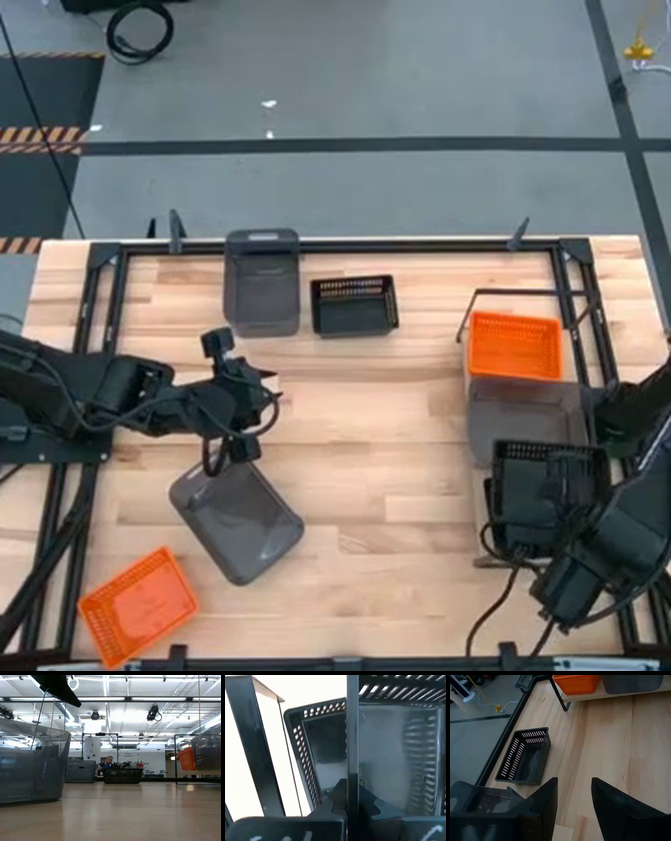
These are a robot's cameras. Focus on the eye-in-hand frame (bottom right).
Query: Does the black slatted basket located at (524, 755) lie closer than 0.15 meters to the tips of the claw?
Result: no
